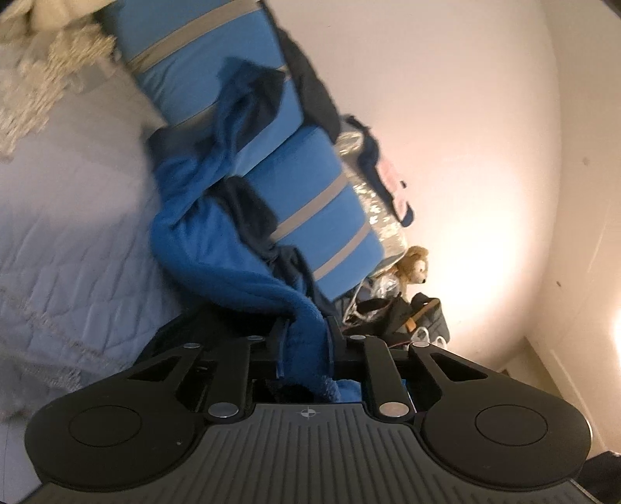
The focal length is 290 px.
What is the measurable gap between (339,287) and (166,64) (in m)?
0.83

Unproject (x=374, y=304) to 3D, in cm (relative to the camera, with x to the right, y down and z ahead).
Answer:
(23.9, 17.7, 101.3)

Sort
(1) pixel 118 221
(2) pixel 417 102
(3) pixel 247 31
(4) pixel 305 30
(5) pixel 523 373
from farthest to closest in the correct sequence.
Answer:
(5) pixel 523 373
(2) pixel 417 102
(4) pixel 305 30
(3) pixel 247 31
(1) pixel 118 221

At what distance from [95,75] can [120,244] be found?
31.0 cm

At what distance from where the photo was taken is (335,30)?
77.0 cm

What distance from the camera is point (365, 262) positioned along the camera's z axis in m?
1.01

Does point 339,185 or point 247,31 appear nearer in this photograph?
point 247,31

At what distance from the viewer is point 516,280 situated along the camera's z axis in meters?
2.04

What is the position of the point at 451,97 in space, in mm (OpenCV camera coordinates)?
(632, -706, 1018)

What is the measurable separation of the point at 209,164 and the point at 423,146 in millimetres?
1012

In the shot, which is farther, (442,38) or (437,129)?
(437,129)

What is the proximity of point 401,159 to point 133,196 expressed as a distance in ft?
3.65

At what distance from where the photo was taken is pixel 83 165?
236mm

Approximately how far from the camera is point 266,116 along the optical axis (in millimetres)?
578

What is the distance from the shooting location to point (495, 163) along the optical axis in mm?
1271

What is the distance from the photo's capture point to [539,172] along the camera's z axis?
1.36 metres

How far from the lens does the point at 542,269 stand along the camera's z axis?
206.8 centimetres

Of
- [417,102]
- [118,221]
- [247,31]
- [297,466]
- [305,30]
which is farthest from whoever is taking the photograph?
[417,102]

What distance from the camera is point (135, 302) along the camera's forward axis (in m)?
0.26

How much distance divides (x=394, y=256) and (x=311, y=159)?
2.052 ft

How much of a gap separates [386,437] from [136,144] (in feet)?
1.59

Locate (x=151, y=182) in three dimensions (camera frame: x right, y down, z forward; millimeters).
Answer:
(-241, -113, 384)
